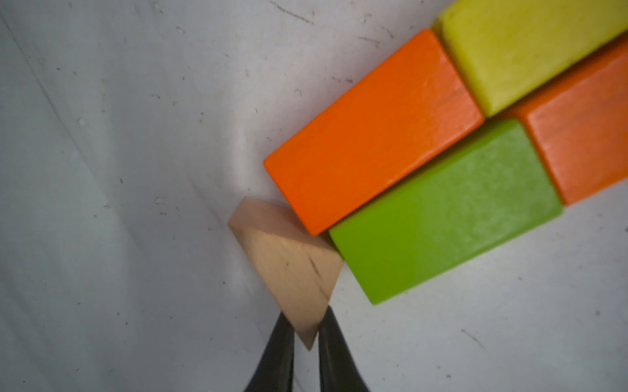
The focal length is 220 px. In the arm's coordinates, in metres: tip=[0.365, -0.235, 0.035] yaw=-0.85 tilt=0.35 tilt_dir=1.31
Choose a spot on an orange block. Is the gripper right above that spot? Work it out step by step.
Orange block: pixel (409, 110)
Going straight down, the gripper lands at: (308, 317)
Offset right in the image: about 0.032 m
Offset up in the image: about 0.077 m
Image right, in the arm's axes = (cos(yaw), sin(yaw)) = (cos(-0.85), sin(-0.85)) = (0.660, -0.751)
Image up, in the arm's axes = (-sin(yaw), cos(yaw)) = (0.751, 0.660)
Move = offset right * image right + offset up * image up = 0.032 * (0.660, -0.751) + 0.077 * (0.751, 0.660) = (0.079, 0.027) m
Target = tip + move = (0.365, -0.235) + (0.079, 0.027) = (0.444, -0.208) m
Length of the move = sqrt(0.079^2 + 0.027^2) = 0.083 m
Lined up (within 0.02 m)? 0.083 >= 0.02, so no
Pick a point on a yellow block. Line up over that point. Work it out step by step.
Yellow block: pixel (511, 42)
Going straight down, the gripper lands at: (308, 317)
Offset right in the image: about 0.056 m
Offset up in the image: about 0.092 m
Image right, in the arm's axes = (cos(yaw), sin(yaw)) = (cos(-0.85), sin(-0.85)) = (0.660, -0.751)
Image up, in the arm's axes = (-sin(yaw), cos(yaw)) = (0.751, 0.660)
Move = offset right * image right + offset up * image up = 0.056 * (0.660, -0.751) + 0.092 * (0.751, 0.660) = (0.106, 0.019) m
Target = tip + move = (0.365, -0.235) + (0.106, 0.019) = (0.471, -0.216) m
Length of the move = sqrt(0.106^2 + 0.019^2) = 0.108 m
Lined up before the move (within 0.02 m)? 0.108 >= 0.02, so no
